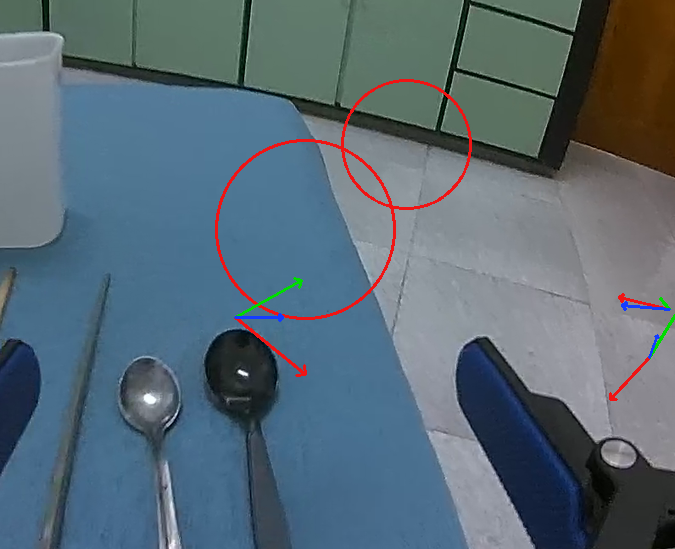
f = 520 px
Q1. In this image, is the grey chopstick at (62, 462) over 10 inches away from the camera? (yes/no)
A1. No.

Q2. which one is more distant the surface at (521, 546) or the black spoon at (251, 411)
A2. The surface at (521, 546).

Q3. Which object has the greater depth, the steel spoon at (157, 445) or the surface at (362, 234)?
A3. The surface at (362, 234).

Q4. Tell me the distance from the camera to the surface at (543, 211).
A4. 62.2 inches.

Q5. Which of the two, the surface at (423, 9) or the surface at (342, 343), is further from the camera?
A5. The surface at (423, 9).

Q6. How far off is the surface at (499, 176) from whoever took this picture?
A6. 67.3 inches.

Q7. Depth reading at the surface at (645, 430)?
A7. 37.2 inches.

